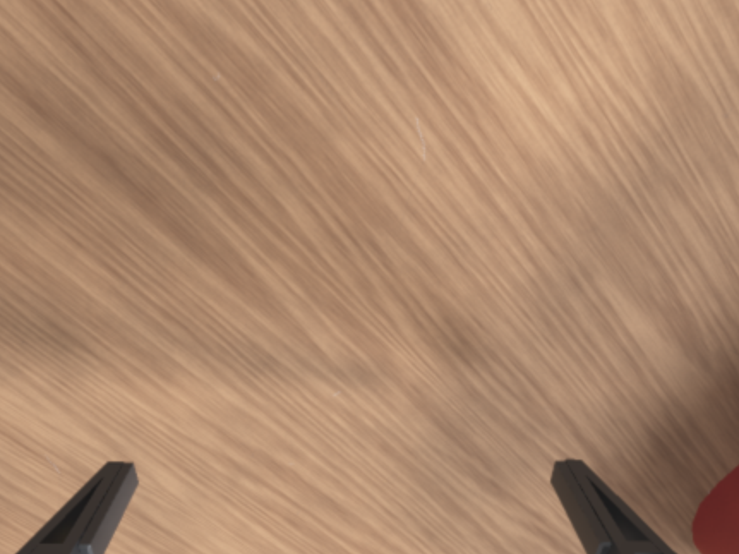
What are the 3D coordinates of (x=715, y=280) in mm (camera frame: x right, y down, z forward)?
(90, 1, 129)

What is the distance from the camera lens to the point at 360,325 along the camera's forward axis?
0.432 feet

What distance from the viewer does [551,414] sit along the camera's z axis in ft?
0.481

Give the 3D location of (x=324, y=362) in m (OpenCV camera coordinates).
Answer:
(-0.013, 0.025, 0.137)

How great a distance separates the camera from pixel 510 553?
6.81 inches

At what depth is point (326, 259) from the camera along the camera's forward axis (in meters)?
0.124

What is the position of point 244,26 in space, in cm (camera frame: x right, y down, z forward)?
(-2.7, -5.2, 10.2)

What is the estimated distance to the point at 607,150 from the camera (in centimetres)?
11.5

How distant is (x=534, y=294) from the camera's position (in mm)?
130

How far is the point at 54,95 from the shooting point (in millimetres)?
105

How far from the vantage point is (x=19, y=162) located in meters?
0.111

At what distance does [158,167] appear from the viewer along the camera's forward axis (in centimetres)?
11.3
